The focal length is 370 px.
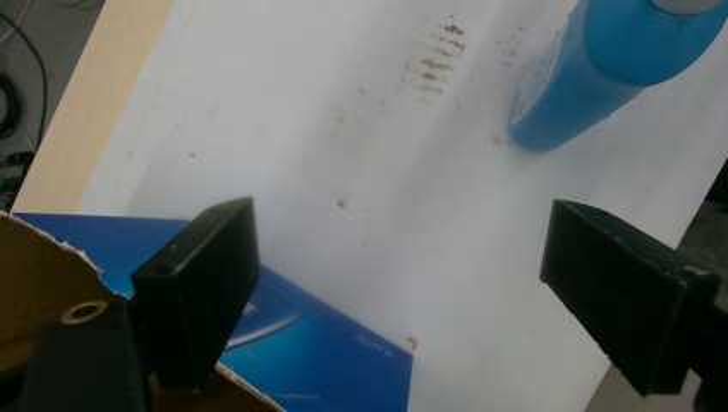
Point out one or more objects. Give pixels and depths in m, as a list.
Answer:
- bottle (601, 60): 0.161 m

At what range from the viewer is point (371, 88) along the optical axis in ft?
1.10

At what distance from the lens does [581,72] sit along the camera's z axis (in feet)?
0.58

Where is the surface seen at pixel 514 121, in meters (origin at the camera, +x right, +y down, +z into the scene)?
(0.120, -0.068, 0.297)

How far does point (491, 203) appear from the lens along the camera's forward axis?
31.5 centimetres

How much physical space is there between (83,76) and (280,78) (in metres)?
0.23

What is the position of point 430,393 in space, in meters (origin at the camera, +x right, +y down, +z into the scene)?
(0.057, 0.161, 0.320)

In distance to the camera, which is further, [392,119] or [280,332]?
[392,119]

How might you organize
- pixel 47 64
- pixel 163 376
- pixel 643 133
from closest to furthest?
pixel 163 376, pixel 643 133, pixel 47 64

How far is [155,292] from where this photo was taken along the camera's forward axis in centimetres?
6.9

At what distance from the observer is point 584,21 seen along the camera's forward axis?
0.16 m

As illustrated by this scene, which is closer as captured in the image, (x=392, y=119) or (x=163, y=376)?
(x=163, y=376)

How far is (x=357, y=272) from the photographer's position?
13.08 inches

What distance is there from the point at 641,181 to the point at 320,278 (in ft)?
0.92

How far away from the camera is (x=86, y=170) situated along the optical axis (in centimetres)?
38.8

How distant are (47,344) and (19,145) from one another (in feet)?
5.08

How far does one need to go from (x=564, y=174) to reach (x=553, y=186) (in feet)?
0.04

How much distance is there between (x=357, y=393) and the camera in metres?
0.22
